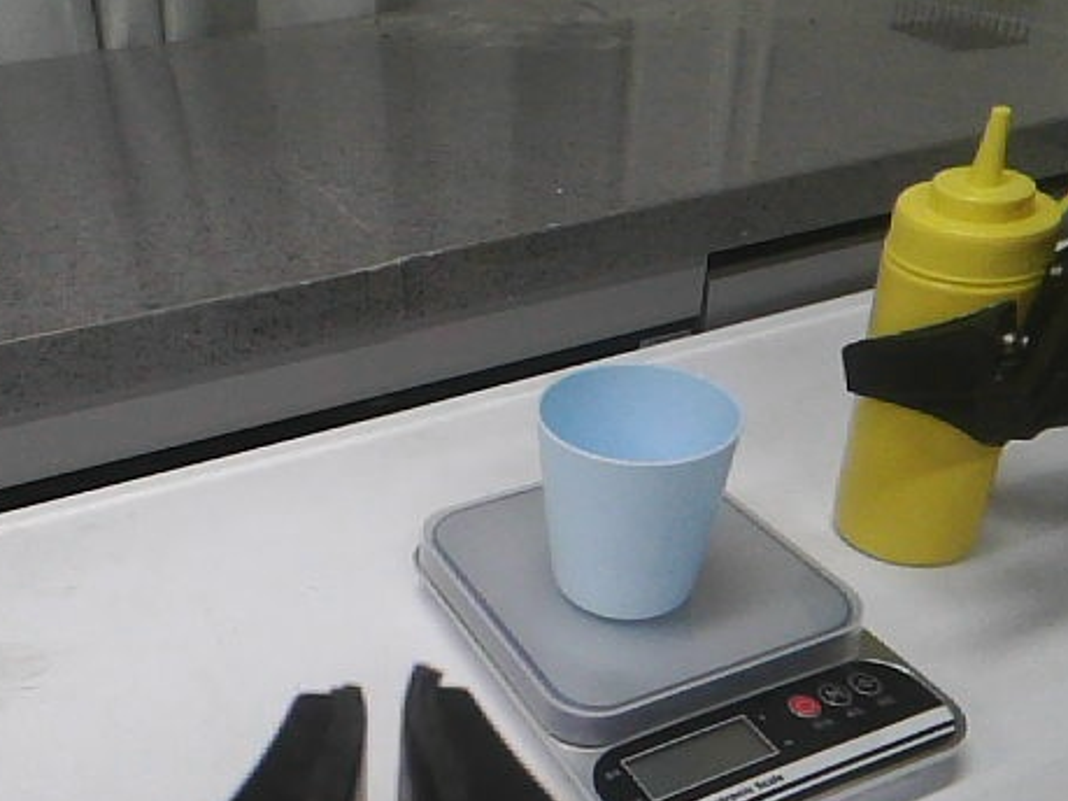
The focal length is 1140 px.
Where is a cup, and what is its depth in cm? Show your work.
Location: (636, 436)
Endpoints: (641, 364), (641, 618)
Size in the image = 618 - 364 = 254 px
Actual size ≈ 10.1 cm
Distance from the camera = focal length * actual size / size in the image = 1140 * 10.1 / 254 = 45.3 cm
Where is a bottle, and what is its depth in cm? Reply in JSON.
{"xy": [971, 238], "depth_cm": 44.3}
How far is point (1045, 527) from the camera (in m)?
0.552
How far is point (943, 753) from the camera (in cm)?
41.6
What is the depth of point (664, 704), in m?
0.425
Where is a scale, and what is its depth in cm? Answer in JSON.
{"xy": [724, 720], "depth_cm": 42.9}
